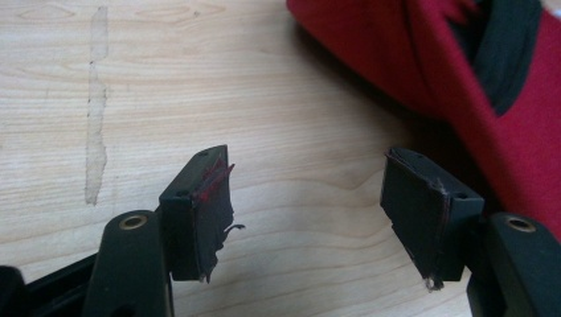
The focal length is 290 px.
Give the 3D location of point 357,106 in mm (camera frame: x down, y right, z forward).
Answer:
(-33, 48, 177)

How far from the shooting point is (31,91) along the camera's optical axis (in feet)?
0.499

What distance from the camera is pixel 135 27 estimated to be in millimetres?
190

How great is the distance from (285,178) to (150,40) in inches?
5.09

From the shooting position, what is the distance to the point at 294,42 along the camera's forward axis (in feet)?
0.663

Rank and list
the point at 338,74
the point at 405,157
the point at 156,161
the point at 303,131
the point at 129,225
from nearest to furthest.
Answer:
the point at 129,225 < the point at 405,157 < the point at 156,161 < the point at 303,131 < the point at 338,74

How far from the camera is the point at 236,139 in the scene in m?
0.153

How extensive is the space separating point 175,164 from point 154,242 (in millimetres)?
85

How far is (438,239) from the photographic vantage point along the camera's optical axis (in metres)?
0.074

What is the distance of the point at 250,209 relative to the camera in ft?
0.436

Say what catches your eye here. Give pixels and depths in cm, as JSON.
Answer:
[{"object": "cap", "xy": [462, 73], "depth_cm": 10.7}]

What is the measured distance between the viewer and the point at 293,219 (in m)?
0.133

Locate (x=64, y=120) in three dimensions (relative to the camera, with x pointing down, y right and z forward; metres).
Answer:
(-0.019, -0.110, 0.145)

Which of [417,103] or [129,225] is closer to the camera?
[129,225]

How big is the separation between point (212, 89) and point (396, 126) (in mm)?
112

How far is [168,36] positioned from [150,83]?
0.146ft

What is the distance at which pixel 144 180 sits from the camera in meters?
0.134

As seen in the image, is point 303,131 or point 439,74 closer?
point 439,74
